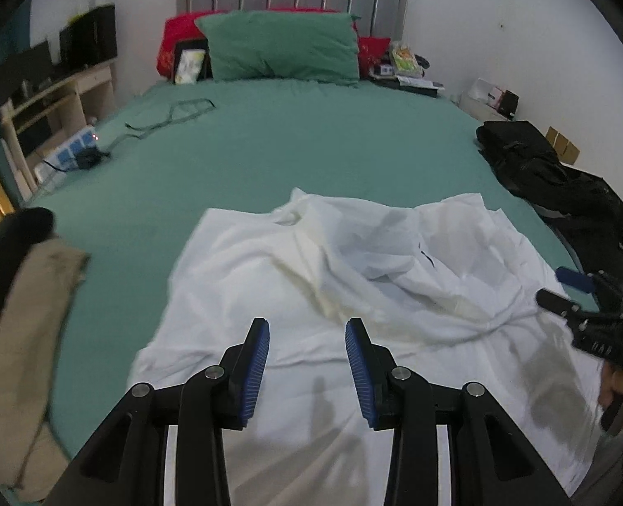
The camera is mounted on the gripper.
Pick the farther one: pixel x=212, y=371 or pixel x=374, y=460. pixel x=374, y=460
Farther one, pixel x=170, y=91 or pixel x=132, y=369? pixel x=170, y=91
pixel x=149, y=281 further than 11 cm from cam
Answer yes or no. yes
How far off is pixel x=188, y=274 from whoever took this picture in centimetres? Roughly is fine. ~22 cm
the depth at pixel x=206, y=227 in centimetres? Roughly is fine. ~25 cm
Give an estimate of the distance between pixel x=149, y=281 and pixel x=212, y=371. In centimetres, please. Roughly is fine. ~19 cm
